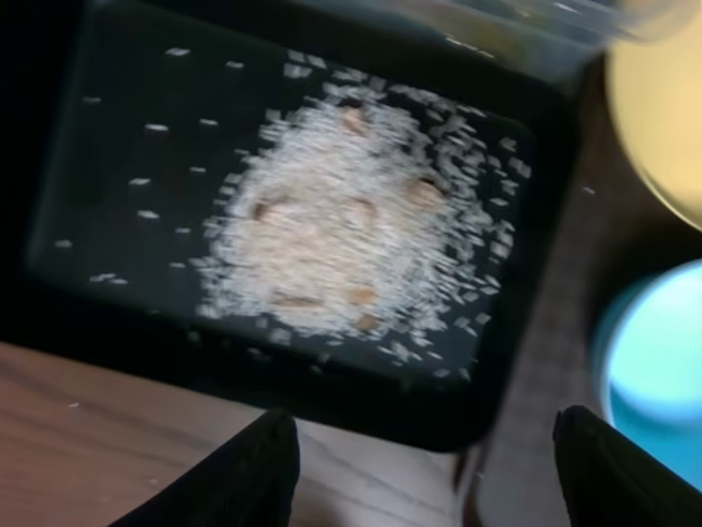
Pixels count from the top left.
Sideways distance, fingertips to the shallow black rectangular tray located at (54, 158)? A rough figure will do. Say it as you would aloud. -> left by nineteen centimetres
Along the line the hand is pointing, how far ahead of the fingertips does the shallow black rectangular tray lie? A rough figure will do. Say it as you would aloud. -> eighteen centimetres
